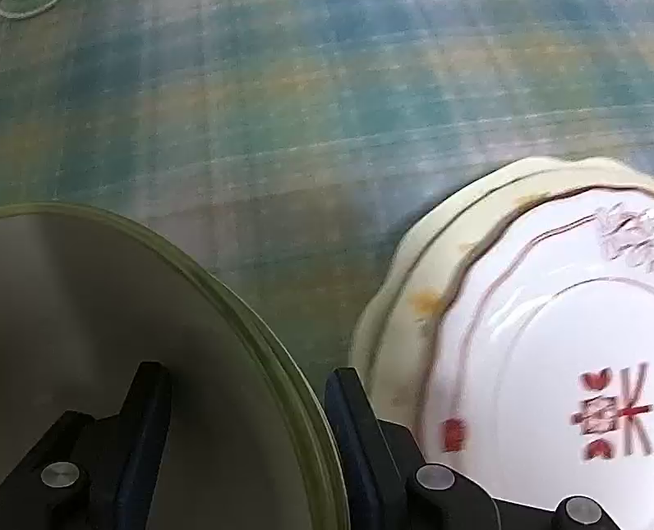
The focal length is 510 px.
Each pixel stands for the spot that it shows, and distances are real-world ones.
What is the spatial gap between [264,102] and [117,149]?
0.293ft

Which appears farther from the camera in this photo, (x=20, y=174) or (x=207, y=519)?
(x=20, y=174)

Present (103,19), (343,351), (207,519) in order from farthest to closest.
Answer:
(103,19), (343,351), (207,519)

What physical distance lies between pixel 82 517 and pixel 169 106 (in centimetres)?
25.6

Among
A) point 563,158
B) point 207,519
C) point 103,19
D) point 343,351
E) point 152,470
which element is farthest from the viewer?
point 103,19

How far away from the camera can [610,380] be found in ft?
0.611

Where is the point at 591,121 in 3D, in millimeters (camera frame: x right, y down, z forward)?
(159, -81, 262)

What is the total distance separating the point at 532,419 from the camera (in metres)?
0.183

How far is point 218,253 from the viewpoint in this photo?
243 mm

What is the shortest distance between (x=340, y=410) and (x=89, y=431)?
5.0 cm

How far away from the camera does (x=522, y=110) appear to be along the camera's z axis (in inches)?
10.48

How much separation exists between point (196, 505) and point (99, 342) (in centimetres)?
4.9

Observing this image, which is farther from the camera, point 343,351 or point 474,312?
point 343,351

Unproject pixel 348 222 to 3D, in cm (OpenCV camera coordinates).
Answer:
(1.1, -2.0, 24.6)

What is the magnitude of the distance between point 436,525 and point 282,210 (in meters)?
0.195

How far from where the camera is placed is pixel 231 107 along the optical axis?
0.902 feet

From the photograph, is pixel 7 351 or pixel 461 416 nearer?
pixel 7 351

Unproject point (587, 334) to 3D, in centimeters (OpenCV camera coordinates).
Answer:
(11.1, 2.9, 19.2)

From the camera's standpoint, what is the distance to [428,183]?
0.827 feet

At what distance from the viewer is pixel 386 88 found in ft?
0.900

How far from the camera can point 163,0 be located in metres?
0.315

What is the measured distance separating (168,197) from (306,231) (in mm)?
76

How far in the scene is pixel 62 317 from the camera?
0.113 m
